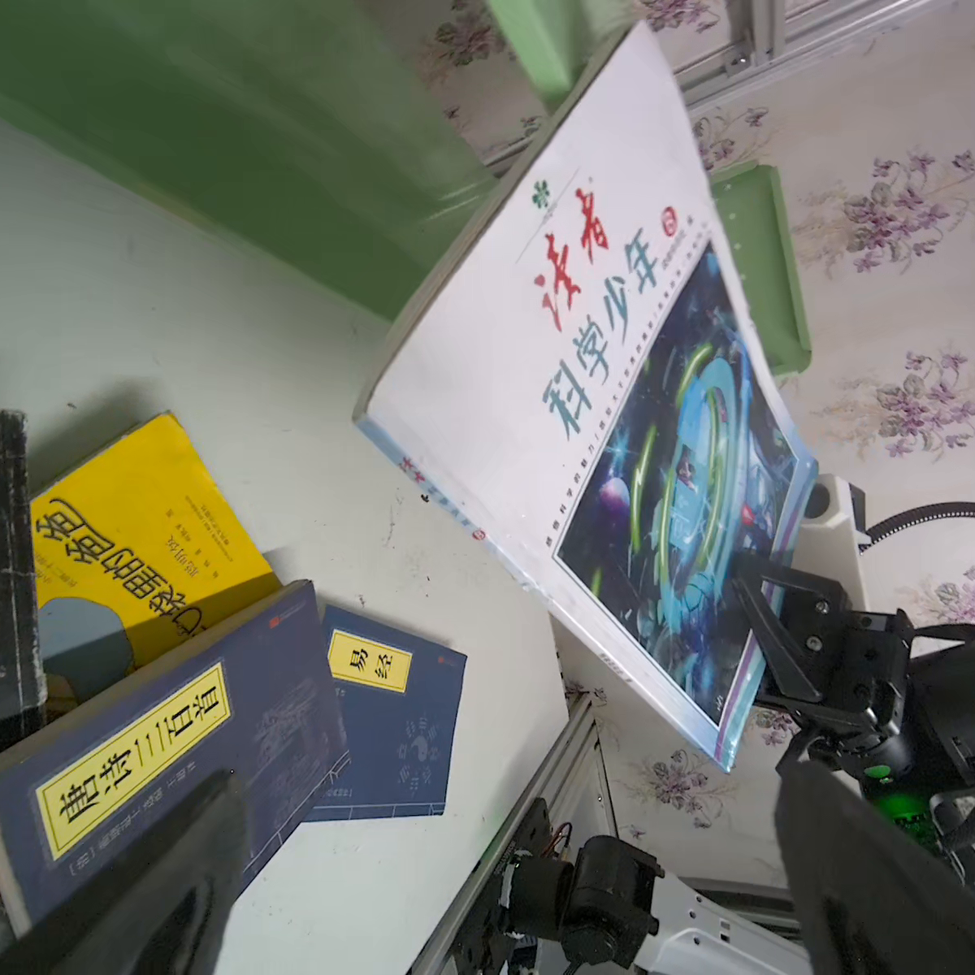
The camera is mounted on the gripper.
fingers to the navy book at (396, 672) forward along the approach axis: 27.2 centimetres
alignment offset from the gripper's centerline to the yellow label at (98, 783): 17.8 centimetres to the left / 12.3 centimetres down
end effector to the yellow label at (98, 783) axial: 9.0 centimetres
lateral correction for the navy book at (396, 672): Left
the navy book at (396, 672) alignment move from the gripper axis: 10.1 centimetres to the left / 24.6 centimetres down
